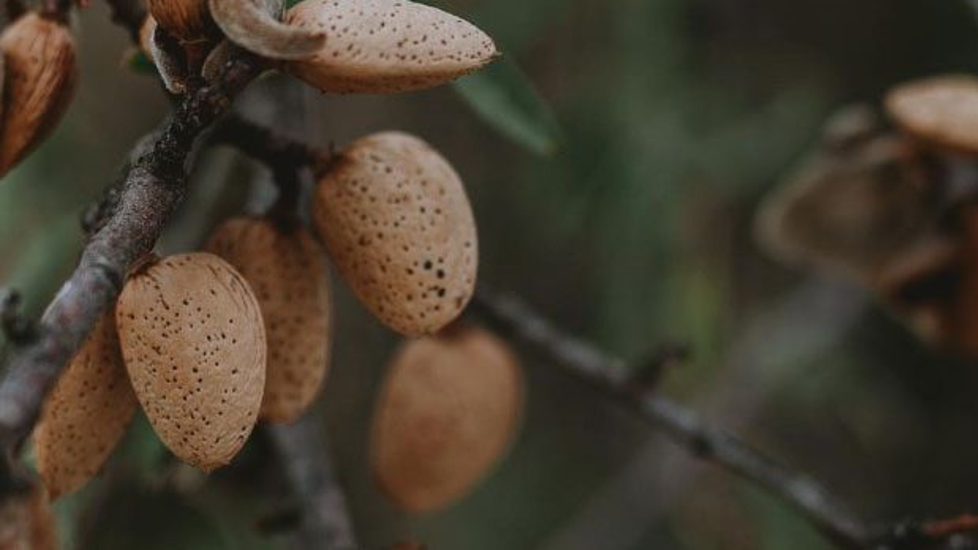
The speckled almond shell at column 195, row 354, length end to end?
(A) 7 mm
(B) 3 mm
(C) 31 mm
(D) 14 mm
C
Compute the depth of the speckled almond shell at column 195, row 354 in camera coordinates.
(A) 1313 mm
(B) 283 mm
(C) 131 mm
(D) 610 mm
B
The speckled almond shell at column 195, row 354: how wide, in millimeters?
21 mm
